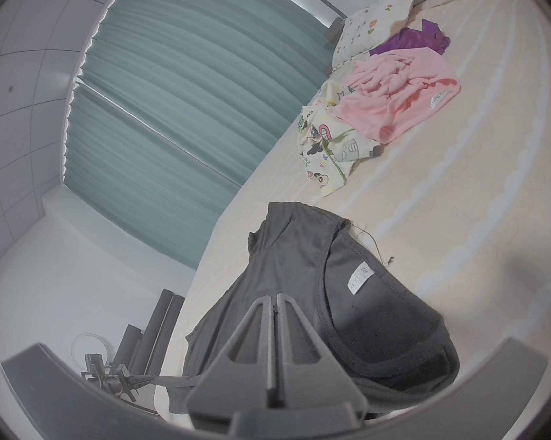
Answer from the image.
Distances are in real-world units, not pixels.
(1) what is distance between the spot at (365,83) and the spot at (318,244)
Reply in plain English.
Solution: The straight-line distance between the spot at (365,83) and the spot at (318,244) is 34.2 centimeters.
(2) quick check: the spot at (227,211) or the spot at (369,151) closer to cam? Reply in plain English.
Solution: For the spot at (227,211) versus the spot at (369,151), closer to the camera is the spot at (369,151).
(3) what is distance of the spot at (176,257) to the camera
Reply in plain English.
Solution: The spot at (176,257) lies at roughly 226.0 centimeters from the camera.
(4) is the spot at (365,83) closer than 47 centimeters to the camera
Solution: Yes
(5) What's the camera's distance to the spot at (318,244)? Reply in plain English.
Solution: The picture puts the spot at (318,244) at a depth of 23.5 centimeters.
